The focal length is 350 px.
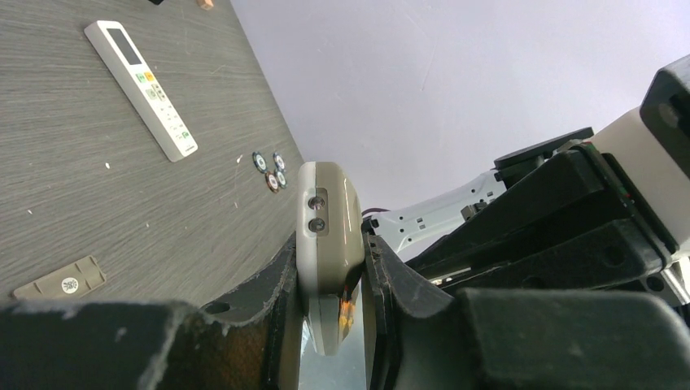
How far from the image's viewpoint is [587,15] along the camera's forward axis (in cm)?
69.5

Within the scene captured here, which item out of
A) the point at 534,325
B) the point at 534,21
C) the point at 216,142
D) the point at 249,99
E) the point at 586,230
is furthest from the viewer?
the point at 534,21

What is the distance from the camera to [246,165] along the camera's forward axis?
1.816ft

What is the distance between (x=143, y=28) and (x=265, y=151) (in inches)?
10.45

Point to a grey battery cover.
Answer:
(61,278)

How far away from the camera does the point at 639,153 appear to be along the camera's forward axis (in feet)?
0.48

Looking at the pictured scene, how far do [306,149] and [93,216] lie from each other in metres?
0.59

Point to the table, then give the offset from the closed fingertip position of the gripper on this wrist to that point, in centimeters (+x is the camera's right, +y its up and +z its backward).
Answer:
[98, 203], offset (-20.0, 1.2, -13.7)

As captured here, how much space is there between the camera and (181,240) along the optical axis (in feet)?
1.18

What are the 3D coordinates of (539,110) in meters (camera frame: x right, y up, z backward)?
(0.421, 0.184, -0.757)

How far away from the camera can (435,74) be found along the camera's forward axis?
0.76 meters

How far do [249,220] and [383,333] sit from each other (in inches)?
17.37

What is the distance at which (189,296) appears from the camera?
0.34 metres

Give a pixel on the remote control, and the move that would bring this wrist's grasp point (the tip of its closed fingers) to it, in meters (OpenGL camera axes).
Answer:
[328,231], offset (-0.002, 0.007, 0.042)

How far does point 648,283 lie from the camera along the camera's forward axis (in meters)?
0.15

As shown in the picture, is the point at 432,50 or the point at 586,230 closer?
the point at 586,230

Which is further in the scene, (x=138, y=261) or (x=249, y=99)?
(x=249, y=99)

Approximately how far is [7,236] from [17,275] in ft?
0.09

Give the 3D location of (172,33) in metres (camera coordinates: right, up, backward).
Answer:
(-0.241, 0.226, -0.485)

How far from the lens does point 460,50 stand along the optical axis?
74.3cm

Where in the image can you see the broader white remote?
(142,77)
